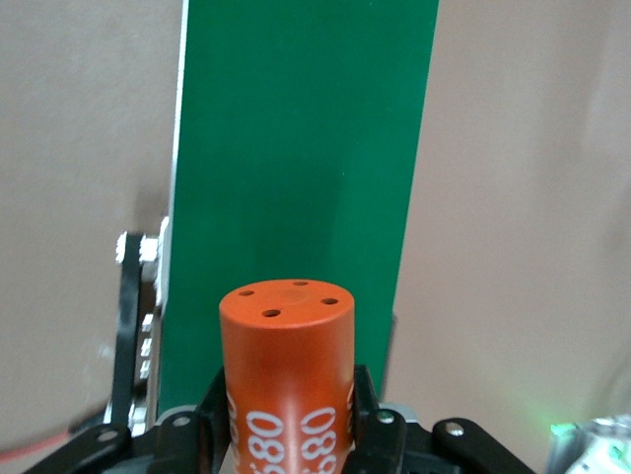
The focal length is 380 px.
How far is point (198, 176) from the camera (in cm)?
20.8
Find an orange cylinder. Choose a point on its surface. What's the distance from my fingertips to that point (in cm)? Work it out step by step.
Where the fingertips would meet: pixel (294, 385), depth ≈ 16.4 cm
Orange cylinder: pixel (288, 330), depth ≈ 11.2 cm
Ahead = object depth - fingertip depth = 11.2 - 16.4 = -5.2 cm
Right of the fingertips ≈ 0.1 cm
Down from the fingertips ≈ -3.6 cm
Distance = √(ahead² + right² + down²) = √((-5.2)² + 0.1² + (-3.6)²) = 6.3 cm
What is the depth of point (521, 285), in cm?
40.6
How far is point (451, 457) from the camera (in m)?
0.099
